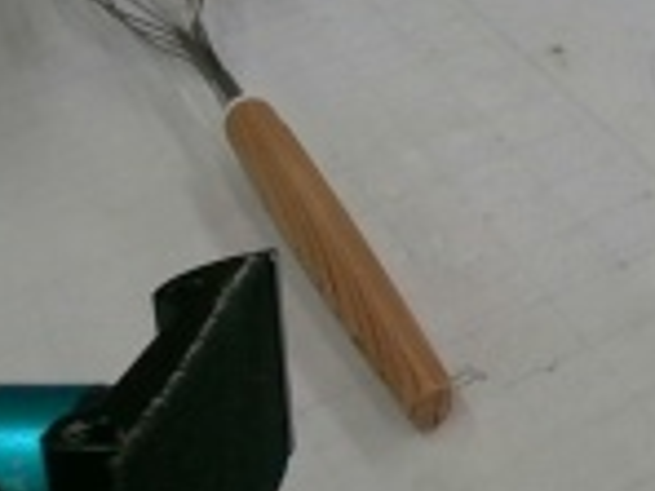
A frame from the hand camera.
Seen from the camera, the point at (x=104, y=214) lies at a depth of 12 inches.
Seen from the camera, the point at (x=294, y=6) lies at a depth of 15 inches.
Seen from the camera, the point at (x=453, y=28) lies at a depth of 14 inches.
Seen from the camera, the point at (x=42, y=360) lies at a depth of 10 inches.
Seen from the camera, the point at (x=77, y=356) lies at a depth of 10 inches.
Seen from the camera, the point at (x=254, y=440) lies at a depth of 4 inches.
